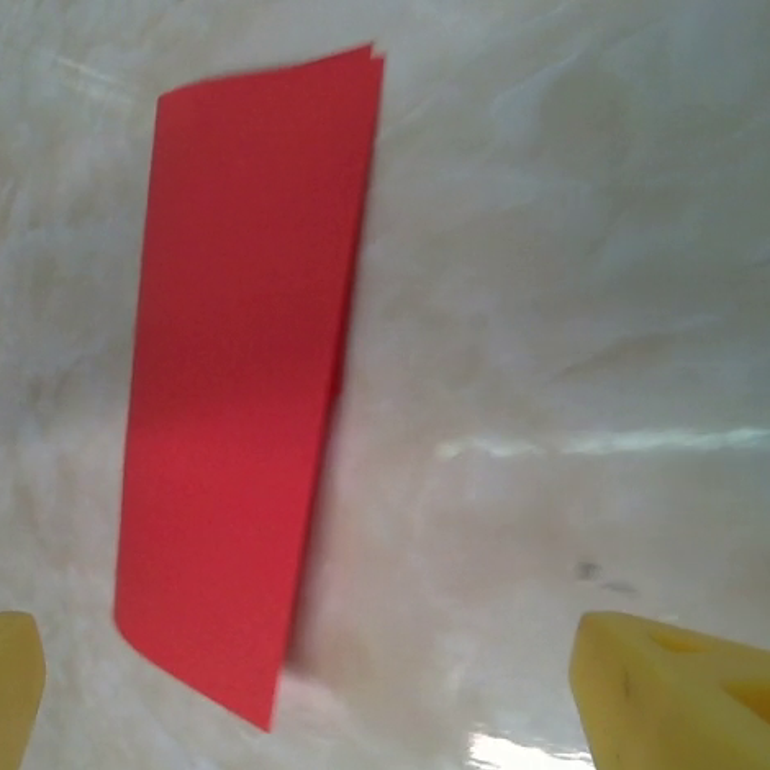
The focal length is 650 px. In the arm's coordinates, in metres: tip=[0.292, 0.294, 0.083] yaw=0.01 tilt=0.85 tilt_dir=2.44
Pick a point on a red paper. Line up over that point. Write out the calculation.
Red paper: at (262, 154)
Where the gripper would land: (511, 568)
Error right in the picture ≈ -0.076 m
Error up in the picture ≈ 0.118 m
Picture right, in the arm's axes = (cos(yaw), sin(yaw)) = (cos(0.01), sin(0.01)) = (1.000, 0.010)
Picture up, in the arm's axes = (-sin(yaw), cos(yaw)) = (-0.010, 1.000)
Move = error right * picture right + error up * picture up = -0.076 * (1.000, 0.010) + 0.118 * (-0.010, 1.000) = (-0.077, 0.117) m
Target = tip + move = (0.292, 0.294) + (-0.077, 0.117) = (0.215, 0.411) m
Length of the move = sqrt((-0.077)^2 + 0.117^2) = 0.140 m
Lined up to begin with (within 0.02 m)? 0.140 >= 0.02, so no
